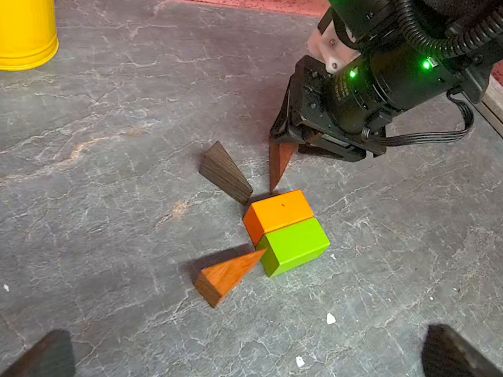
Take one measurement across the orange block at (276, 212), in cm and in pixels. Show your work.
Real span ≈ 6.5 cm
Opposite edges: (247, 227), (305, 199)
Span in the image = √((305 - 247)² + (227 - 199)²) = 64 px
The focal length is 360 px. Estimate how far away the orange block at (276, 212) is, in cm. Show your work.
Distance from the camera = focal length × real span / span in the image = 360 × 6.5 / 64 = 36.6 cm
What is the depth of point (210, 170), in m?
0.370
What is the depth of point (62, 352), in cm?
9.0
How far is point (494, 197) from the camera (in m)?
0.517
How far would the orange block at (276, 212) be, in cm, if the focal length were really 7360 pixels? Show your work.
Distance from the camera = focal length × real span / span in the image = 7360 × 6.5 / 64 = 747.5 cm
